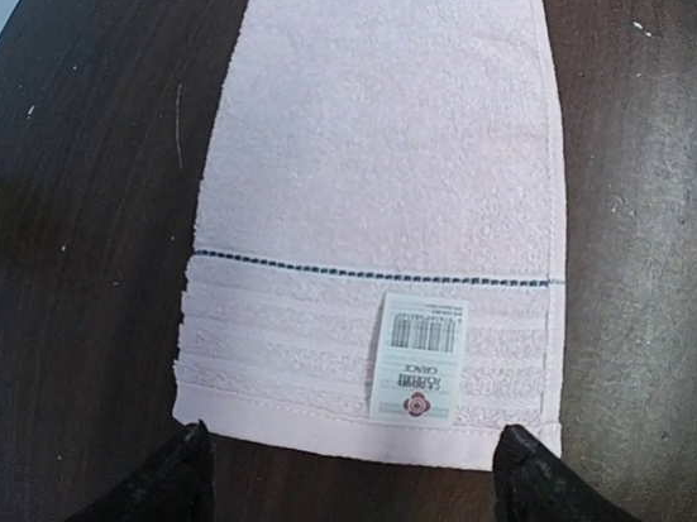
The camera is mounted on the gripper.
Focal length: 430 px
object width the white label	3.3 cm
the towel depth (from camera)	17.4 cm
